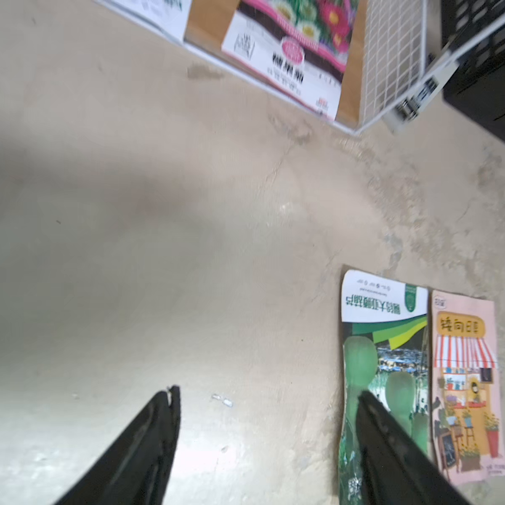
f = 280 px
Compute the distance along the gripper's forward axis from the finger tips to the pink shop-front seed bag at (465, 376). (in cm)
14.6

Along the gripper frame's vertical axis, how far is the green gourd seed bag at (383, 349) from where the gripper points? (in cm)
10.6 down

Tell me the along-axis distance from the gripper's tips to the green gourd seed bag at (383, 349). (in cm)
12.6

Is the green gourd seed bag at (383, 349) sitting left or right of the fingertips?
right

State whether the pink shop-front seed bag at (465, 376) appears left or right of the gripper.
right

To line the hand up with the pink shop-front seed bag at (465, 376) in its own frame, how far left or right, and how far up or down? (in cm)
21.3 right, then 16.5 down

